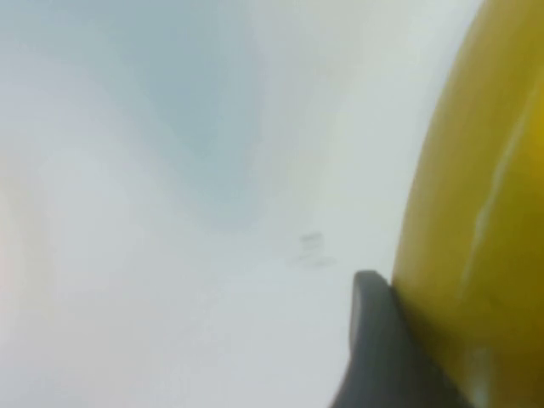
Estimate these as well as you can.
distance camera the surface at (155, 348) ~23.6 centimeters
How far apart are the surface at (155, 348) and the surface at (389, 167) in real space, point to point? ~13.4 centimeters
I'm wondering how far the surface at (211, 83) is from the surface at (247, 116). ~2.3 centimeters
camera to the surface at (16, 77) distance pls ~24.2 centimeters
